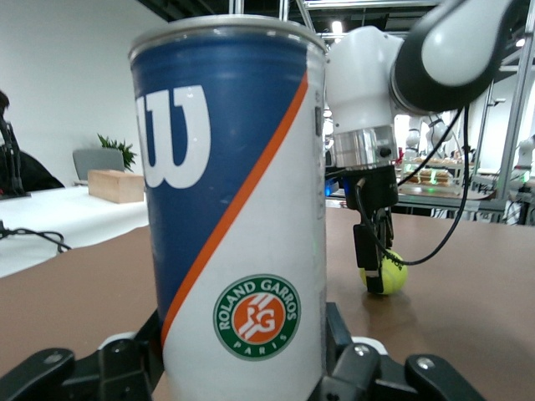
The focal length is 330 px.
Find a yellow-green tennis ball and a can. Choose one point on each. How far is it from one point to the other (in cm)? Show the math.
Yellow-green tennis ball: pixel (393, 271), depth ≈ 45.0 cm
Can: pixel (229, 85), depth ≈ 9.6 cm
Offset across the image ≈ 22.4 cm
Depth offset = 45.0 - 9.6 = 35.4 cm
Straight-line distance = √(offset across the image² + depth offset²) = √(22.4² + 35.4²) = 41.9 cm
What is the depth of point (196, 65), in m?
0.10
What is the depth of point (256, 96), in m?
0.10
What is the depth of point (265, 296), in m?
0.11
